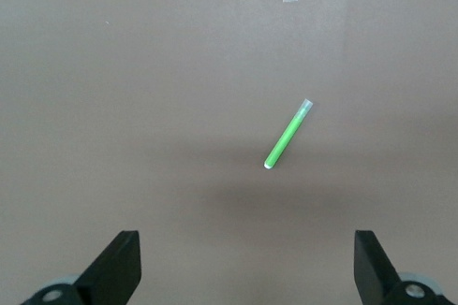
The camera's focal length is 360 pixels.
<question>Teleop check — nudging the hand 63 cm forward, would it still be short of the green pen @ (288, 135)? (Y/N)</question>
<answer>N</answer>
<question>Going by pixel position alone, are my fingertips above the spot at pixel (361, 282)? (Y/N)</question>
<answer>Y</answer>
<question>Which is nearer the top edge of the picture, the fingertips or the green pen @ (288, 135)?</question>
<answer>the green pen @ (288, 135)</answer>
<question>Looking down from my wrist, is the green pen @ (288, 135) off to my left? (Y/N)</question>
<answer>N</answer>
